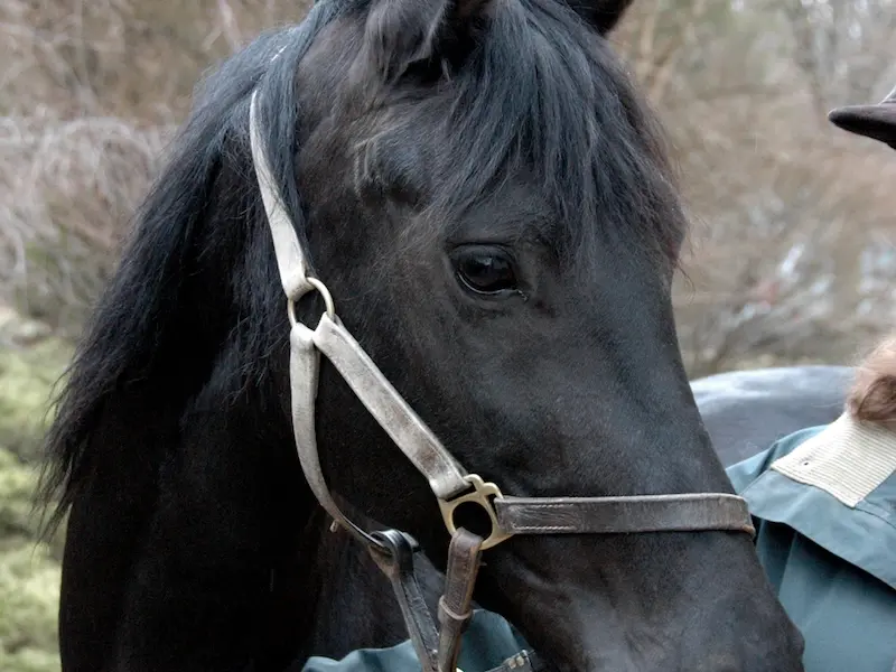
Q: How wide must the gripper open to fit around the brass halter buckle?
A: approx. 47mm
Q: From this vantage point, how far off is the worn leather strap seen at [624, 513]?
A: approx. 1065mm
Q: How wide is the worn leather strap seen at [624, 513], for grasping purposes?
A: approx. 23mm
